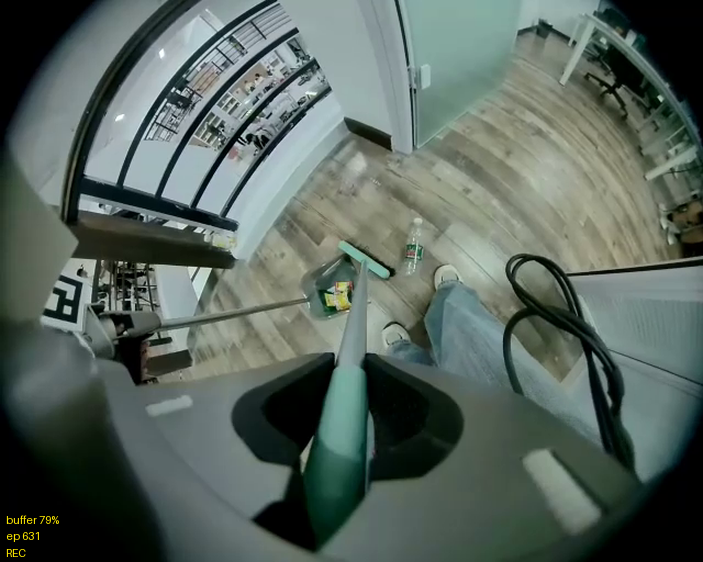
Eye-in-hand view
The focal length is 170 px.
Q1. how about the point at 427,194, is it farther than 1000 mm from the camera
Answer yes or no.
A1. no

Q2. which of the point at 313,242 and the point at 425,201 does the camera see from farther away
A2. the point at 313,242

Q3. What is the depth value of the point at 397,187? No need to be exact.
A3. roughly 716 mm

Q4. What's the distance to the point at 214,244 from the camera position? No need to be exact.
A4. roughly 793 mm

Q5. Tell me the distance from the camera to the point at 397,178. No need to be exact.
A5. roughly 717 mm

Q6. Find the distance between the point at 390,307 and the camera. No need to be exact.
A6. roughly 708 mm

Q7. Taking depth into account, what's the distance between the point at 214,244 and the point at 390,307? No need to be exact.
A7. roughly 1018 mm

